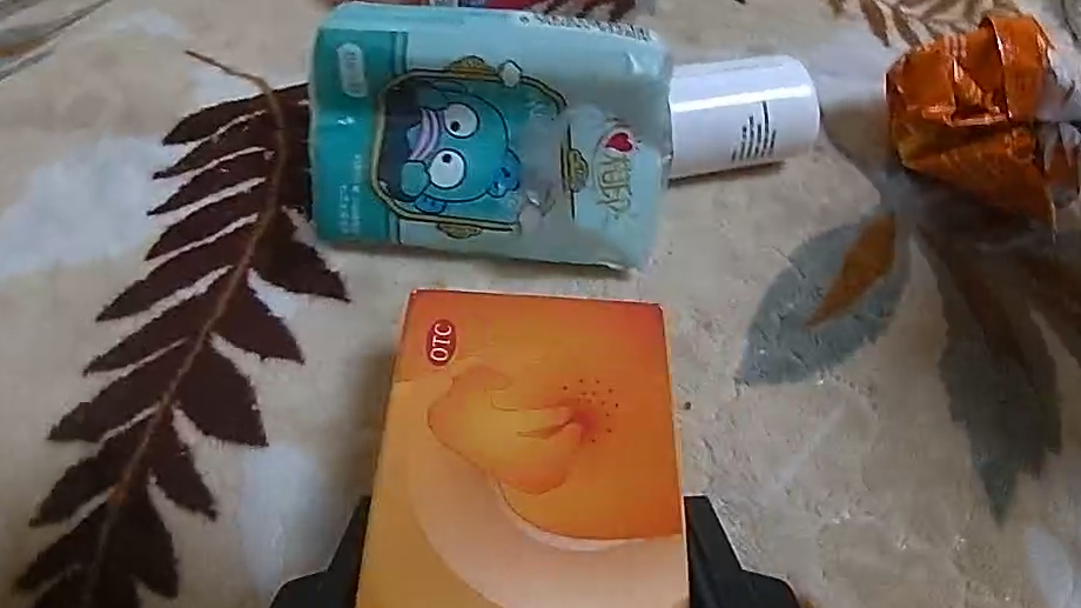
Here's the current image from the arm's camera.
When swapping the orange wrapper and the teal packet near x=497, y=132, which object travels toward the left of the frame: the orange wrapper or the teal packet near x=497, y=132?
the orange wrapper
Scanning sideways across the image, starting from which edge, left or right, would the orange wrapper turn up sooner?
right
